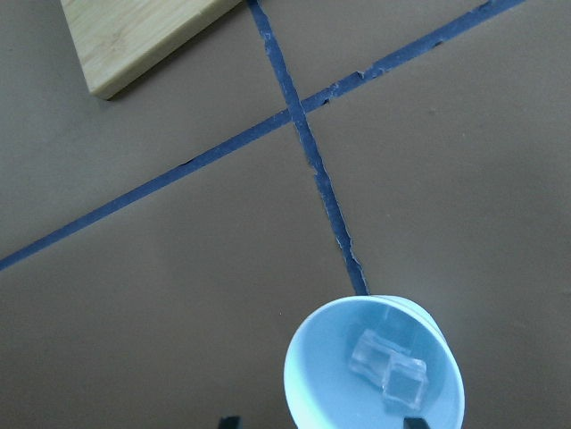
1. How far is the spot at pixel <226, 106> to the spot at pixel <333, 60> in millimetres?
85
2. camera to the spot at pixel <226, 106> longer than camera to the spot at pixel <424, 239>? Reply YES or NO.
YES
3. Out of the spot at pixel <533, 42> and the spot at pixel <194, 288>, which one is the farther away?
spot at pixel <194, 288>
